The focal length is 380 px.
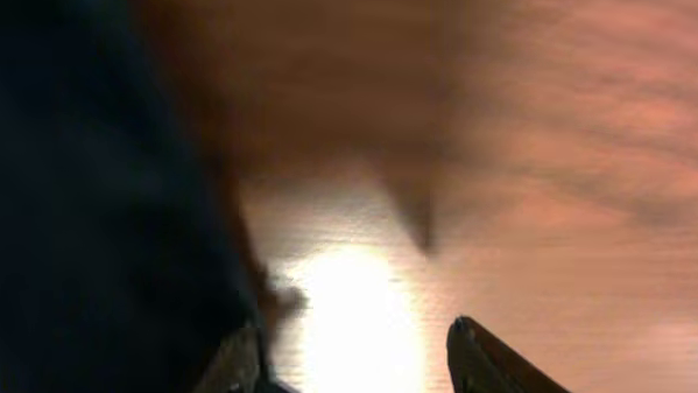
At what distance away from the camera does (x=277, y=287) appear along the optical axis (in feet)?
0.357

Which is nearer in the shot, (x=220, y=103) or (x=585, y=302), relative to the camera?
(x=220, y=103)

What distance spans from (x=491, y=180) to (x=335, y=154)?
0.146 feet

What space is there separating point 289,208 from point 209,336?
1.82 inches

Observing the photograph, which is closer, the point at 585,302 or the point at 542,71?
the point at 542,71

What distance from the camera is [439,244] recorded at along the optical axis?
0.110 metres

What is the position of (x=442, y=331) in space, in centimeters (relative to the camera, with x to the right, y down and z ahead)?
(3.0, 4.4, 12.1)

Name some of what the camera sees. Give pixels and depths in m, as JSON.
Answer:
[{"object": "navy cloth", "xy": [94, 202], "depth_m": 0.094}]

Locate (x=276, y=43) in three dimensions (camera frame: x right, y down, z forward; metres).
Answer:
(-0.017, -0.036, 0.089)

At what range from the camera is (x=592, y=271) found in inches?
4.71

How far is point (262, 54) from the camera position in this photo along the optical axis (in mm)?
89

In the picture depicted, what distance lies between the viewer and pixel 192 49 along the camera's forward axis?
8.7 cm

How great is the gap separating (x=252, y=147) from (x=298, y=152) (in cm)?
1.2

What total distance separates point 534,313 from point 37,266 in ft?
0.475

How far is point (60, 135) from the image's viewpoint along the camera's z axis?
0.290 feet

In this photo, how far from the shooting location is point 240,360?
3.27 inches

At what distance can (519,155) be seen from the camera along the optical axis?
10.4 cm
